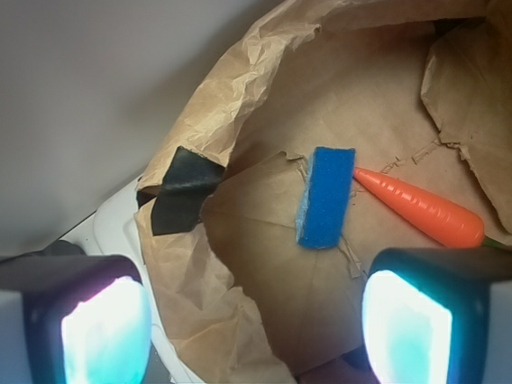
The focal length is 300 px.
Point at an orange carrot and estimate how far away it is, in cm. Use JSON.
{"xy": [418, 208], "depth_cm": 19.6}
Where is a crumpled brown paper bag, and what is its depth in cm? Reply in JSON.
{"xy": [243, 86], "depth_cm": 13.4}
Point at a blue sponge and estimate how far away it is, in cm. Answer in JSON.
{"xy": [325, 196], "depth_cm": 19.8}
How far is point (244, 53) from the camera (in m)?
0.14
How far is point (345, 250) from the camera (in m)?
0.21
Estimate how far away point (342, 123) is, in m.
0.22
